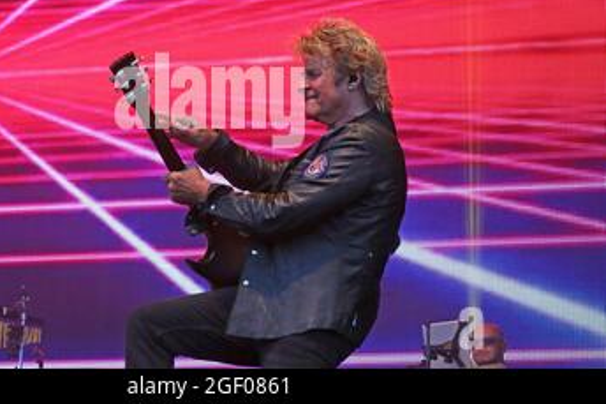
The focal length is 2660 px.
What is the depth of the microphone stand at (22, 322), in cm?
1129.7
